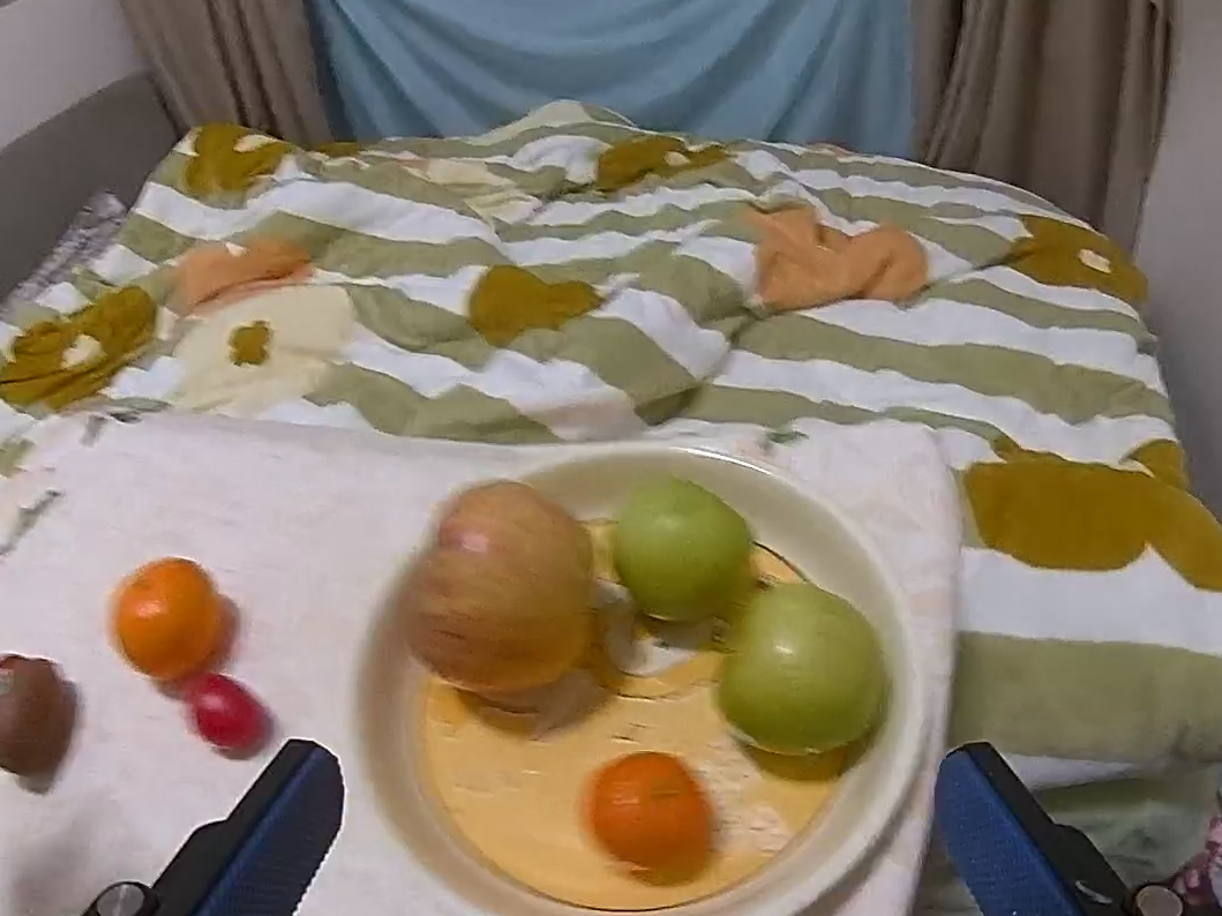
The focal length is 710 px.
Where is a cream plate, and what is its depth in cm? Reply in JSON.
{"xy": [449, 871], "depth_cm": 19.7}
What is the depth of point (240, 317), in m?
0.783
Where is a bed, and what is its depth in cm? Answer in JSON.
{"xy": [634, 317], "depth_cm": 63.8}
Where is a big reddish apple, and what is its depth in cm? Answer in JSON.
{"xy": [501, 600], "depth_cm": 21.1}
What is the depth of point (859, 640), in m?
0.205
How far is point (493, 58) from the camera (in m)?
1.243
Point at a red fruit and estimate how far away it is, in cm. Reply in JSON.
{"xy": [226, 712], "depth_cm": 24.4}
